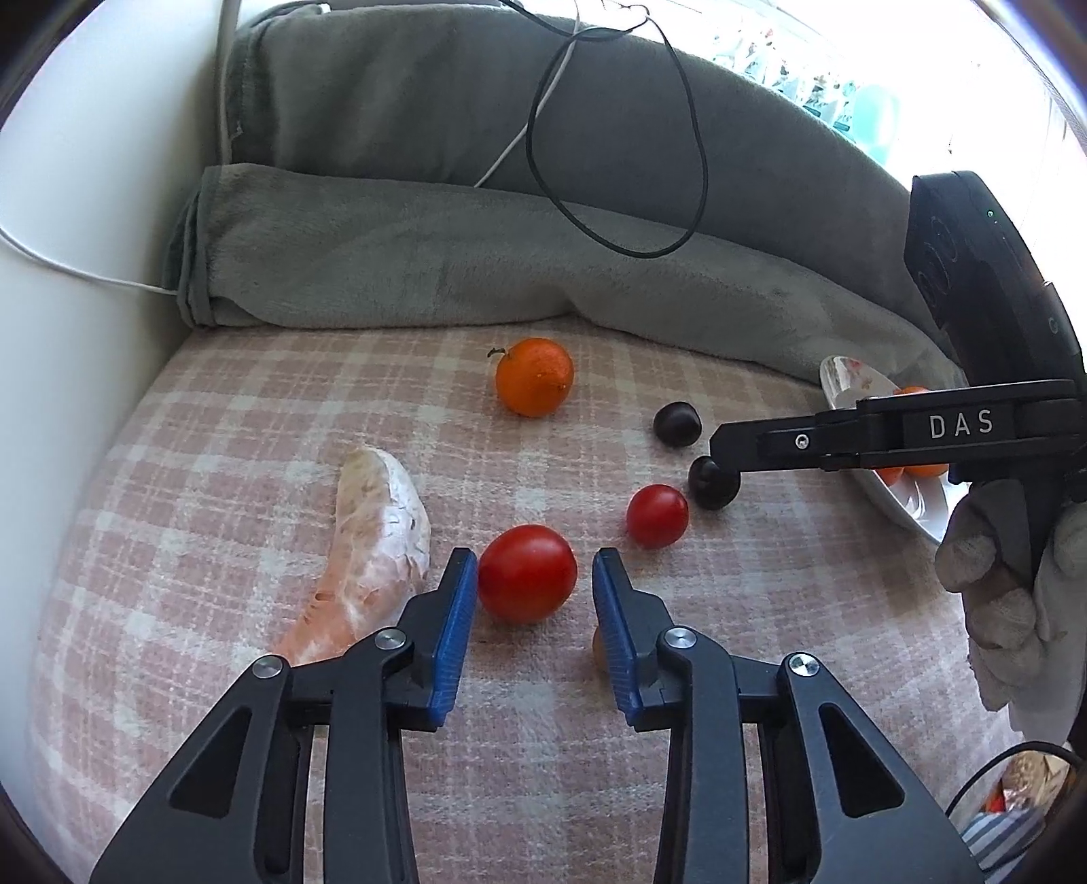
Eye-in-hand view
<question>Suppose the robot wants the pale peel near column 373, row 545 to leave its view as fast as possible. Should it rotate the camera right or left?
Options: right | left</question>
<answer>right</answer>
<question>Which side of the image centre has room free of the pale peel near column 373, row 545, right or left?
Options: right | left</question>
<answer>right</answer>
